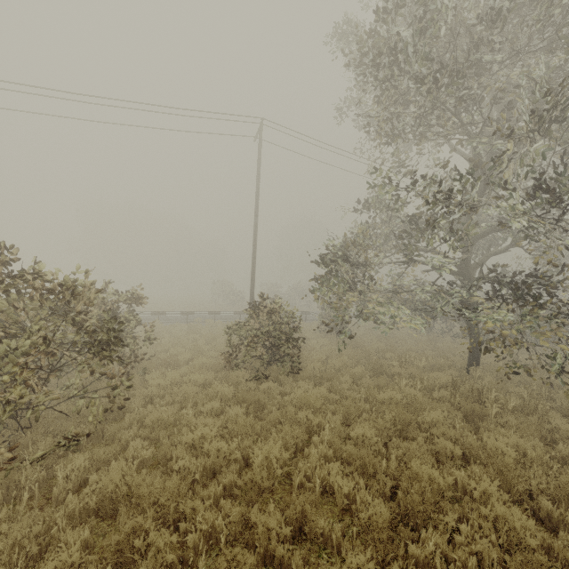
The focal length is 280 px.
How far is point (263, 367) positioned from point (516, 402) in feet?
25.0

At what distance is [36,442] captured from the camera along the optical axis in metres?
5.43

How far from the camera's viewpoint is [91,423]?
603 cm

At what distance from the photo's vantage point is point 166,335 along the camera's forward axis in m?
15.9

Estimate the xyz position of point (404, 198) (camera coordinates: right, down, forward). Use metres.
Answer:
(3.26, -2.32, 7.70)

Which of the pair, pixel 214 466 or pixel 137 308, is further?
pixel 137 308

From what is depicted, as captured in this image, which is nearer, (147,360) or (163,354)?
(147,360)

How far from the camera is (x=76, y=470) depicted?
4.53 meters

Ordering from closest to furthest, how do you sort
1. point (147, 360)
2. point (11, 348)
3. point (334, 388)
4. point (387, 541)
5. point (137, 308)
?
point (387, 541) → point (11, 348) → point (334, 388) → point (147, 360) → point (137, 308)

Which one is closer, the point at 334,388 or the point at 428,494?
the point at 428,494

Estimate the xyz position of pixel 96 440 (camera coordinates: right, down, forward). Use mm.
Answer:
(-3945, 3273, 5969)

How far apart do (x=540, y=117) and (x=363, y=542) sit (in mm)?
7591

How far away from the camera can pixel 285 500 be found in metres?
4.47

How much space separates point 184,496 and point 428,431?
18.4 feet

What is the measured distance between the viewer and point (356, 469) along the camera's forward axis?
5.14 m

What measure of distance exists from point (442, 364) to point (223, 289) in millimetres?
30863

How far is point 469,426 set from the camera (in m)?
6.84

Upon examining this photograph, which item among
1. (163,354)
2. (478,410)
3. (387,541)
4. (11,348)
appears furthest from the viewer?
(163,354)

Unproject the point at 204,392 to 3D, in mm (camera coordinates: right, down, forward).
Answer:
(-2084, 2797, 7367)

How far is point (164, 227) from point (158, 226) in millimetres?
1288
